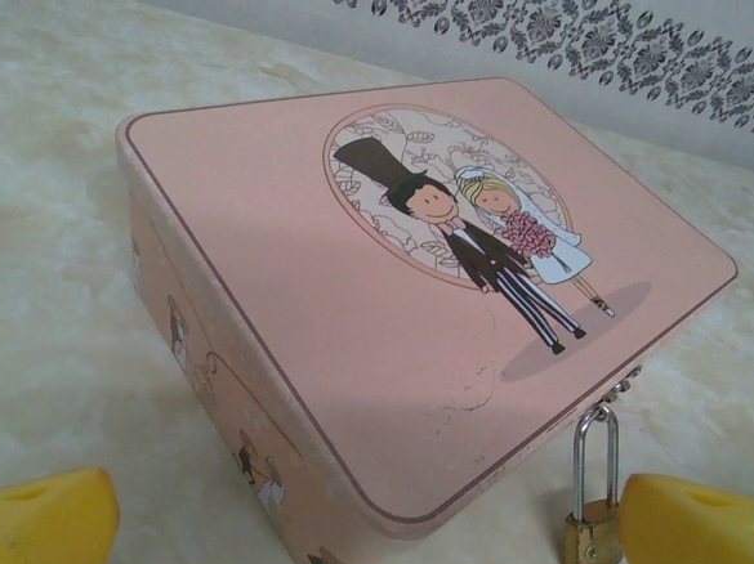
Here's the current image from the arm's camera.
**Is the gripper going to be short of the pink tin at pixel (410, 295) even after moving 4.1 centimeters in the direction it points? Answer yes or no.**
yes

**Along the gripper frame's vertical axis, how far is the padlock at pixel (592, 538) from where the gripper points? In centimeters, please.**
10.4 centimeters down

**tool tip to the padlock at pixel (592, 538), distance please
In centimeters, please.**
16.1 centimeters

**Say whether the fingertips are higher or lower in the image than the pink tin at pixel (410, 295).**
lower

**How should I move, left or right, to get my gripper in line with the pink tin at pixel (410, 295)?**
right

